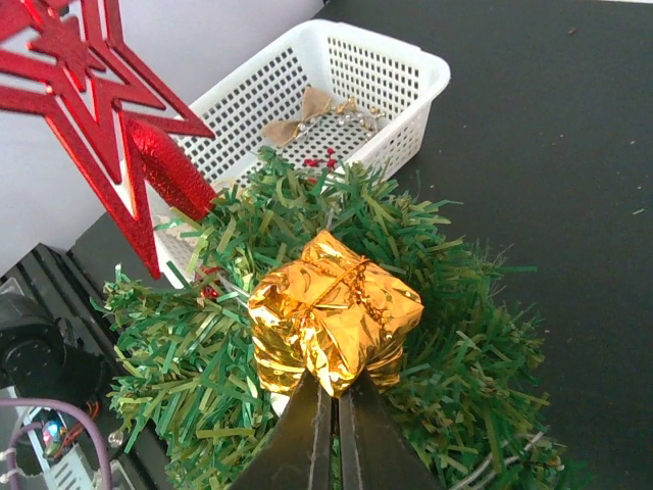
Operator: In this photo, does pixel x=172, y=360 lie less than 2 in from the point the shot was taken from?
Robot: No.
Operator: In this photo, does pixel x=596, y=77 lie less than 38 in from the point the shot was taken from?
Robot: Yes.
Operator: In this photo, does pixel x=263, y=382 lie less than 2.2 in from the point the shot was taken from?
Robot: No.
